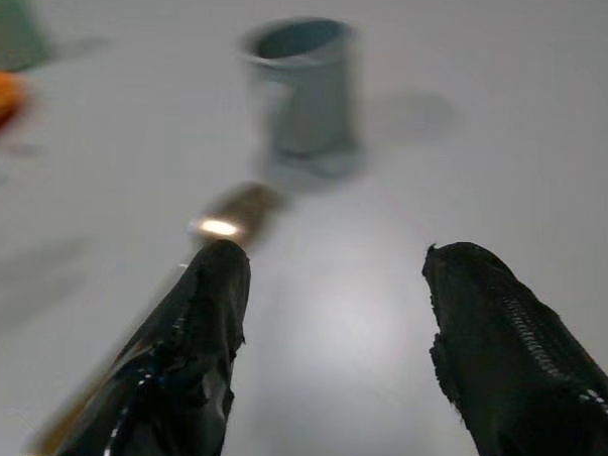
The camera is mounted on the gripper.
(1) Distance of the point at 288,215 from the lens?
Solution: 0.270 metres
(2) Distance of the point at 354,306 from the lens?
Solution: 0.216 metres
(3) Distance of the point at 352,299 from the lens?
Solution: 0.219 metres
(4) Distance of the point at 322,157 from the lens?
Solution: 0.307 metres
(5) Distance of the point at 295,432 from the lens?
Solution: 0.177 metres
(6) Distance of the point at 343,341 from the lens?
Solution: 0.204 metres
